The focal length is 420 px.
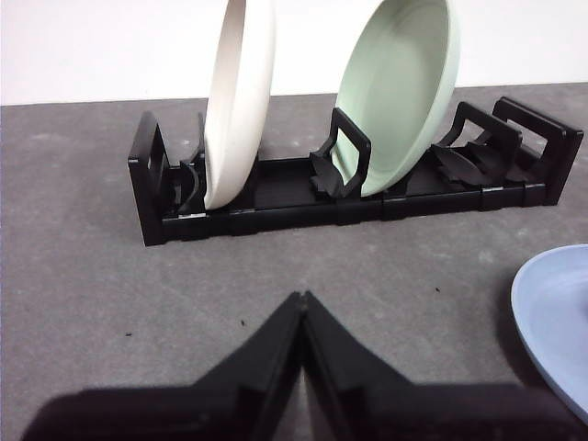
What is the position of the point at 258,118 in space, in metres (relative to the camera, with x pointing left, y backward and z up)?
(0.029, -0.289, 0.072)

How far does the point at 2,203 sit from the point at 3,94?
357 millimetres

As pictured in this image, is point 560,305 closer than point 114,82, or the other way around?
point 560,305

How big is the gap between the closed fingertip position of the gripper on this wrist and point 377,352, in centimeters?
15.9

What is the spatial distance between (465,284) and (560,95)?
670 millimetres

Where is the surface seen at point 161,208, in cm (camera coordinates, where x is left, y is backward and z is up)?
(11.8, -35.3, 1.1)

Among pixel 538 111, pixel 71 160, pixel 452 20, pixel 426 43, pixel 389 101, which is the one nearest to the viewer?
pixel 452 20

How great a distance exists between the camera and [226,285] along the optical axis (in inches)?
12.40

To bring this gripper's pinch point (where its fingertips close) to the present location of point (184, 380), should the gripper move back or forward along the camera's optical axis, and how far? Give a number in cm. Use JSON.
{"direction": "forward", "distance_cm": 12.2}

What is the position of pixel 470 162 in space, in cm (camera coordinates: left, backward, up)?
(-20.2, -49.8, 7.0)

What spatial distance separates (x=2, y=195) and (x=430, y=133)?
41.3 centimetres

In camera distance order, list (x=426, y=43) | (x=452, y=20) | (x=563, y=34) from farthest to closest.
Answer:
1. (x=563, y=34)
2. (x=426, y=43)
3. (x=452, y=20)

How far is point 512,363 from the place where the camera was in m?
0.261

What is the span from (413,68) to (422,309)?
0.716ft

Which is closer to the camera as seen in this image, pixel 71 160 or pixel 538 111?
pixel 538 111

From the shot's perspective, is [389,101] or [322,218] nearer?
[322,218]

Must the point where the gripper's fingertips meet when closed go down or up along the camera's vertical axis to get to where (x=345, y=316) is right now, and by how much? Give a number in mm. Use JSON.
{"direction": "down", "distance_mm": 37}

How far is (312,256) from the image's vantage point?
0.348m

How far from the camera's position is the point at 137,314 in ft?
0.943

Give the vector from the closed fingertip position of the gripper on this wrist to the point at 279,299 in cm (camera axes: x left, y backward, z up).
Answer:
(1.6, -18.1, -2.8)

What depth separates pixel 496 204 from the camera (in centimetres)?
41.8

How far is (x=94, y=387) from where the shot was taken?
0.240m

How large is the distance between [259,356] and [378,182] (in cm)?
29.9

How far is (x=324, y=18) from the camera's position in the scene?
0.699 meters

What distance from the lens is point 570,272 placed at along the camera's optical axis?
1.047 feet

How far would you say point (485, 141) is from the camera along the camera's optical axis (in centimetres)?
49.4

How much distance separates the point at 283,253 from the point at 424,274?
0.116 meters
